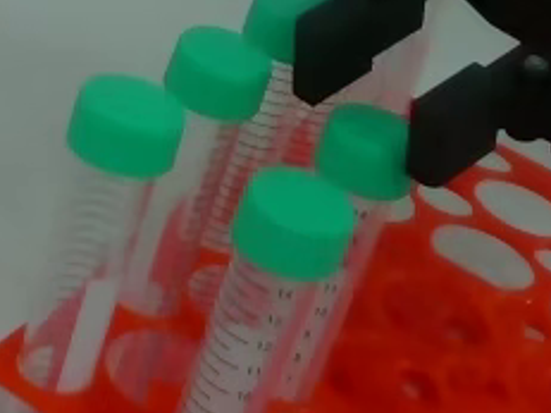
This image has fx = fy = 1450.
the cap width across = 1.8 cm
